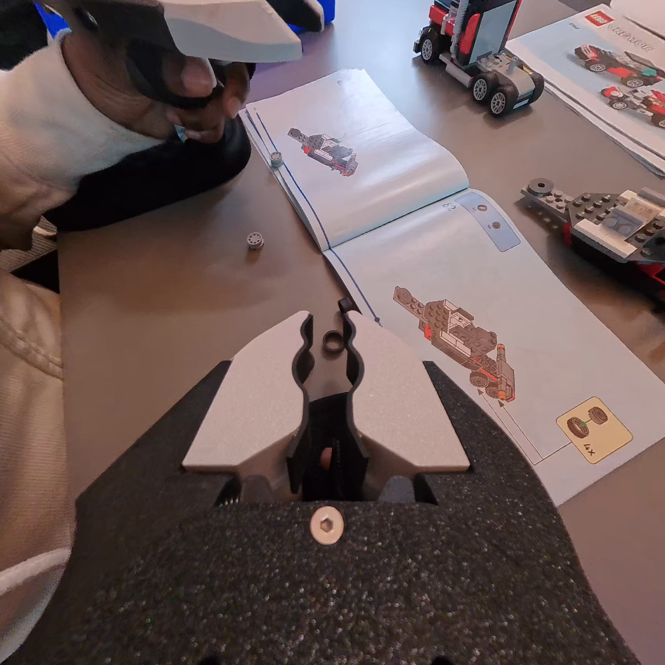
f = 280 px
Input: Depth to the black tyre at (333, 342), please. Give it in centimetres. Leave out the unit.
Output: 17.9
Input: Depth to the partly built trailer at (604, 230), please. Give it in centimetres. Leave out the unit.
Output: 16.7
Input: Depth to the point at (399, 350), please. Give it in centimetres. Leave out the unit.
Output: 10.0
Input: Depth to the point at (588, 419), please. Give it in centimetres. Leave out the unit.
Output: 15.1
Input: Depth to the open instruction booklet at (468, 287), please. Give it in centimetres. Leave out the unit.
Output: 18.5
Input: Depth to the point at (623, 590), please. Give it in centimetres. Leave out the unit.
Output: 12.4
